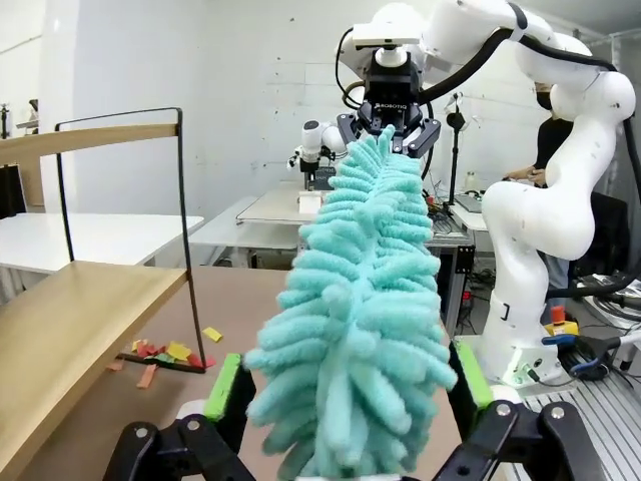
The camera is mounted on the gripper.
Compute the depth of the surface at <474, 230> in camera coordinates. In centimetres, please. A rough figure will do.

164 cm

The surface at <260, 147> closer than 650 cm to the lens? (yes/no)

yes

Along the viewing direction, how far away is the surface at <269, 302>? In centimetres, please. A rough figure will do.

71 cm

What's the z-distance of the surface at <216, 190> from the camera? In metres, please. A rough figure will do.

3.27 m

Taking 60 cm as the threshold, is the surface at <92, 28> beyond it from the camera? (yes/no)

yes

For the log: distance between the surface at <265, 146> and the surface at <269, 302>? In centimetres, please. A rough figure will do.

265 cm

